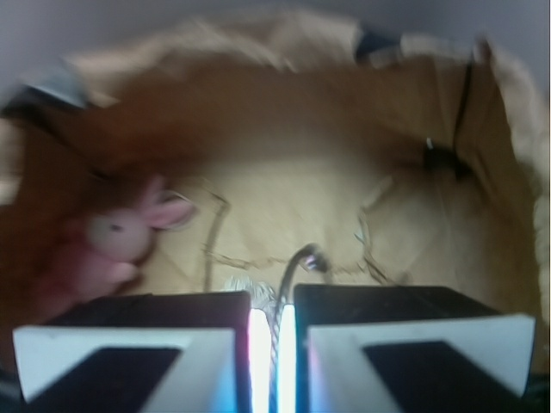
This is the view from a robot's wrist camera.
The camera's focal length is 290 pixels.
I want to know how far the surface at (282, 173) is from the surface at (245, 71). Answer in inches. Number only.
3.0
What's the camera depth reading for the surface at (492, 101)? Answer in inches. Number only.
3.6
At what distance from the camera does the surface at (482, 157) appear? Answer in inches. Number only.
5.0
